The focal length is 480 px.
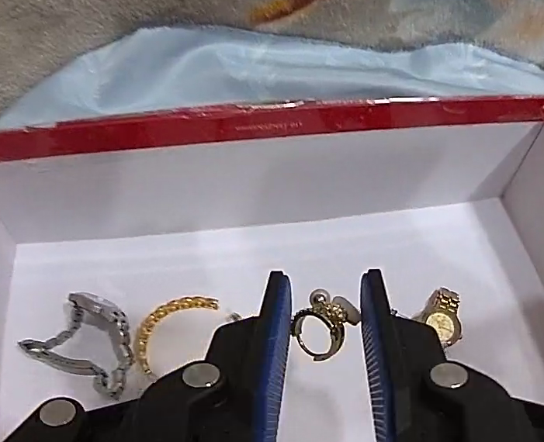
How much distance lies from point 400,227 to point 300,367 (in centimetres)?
10.6

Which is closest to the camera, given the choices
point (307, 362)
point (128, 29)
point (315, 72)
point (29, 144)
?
point (29, 144)

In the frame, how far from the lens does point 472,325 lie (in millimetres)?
244

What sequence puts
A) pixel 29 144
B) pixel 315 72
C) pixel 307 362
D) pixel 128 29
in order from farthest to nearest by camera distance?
pixel 315 72
pixel 128 29
pixel 307 362
pixel 29 144

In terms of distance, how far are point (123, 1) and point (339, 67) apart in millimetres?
147

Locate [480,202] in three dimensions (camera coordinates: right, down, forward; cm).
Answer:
(13.6, -1.0, 29.1)

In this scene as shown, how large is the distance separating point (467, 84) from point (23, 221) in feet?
0.990

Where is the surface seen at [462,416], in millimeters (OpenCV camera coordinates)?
(30, 33, 70)

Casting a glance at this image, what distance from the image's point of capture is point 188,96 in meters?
0.287

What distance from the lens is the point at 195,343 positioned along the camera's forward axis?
0.237 m

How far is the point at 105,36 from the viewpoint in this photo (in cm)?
27.6

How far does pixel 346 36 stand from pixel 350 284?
166mm

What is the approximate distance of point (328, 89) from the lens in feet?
0.965

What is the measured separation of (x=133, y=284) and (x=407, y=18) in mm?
245

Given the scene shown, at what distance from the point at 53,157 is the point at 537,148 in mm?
264

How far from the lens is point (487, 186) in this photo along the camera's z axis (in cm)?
28.0

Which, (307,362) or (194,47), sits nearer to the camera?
(307,362)

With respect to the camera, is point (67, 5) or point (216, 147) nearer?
point (216, 147)

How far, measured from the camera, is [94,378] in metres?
0.222

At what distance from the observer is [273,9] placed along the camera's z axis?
0.275m

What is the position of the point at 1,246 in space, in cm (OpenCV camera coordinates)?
(-15.8, 1.9, 24.6)

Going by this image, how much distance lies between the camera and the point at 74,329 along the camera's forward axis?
232mm

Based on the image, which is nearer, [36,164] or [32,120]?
[36,164]
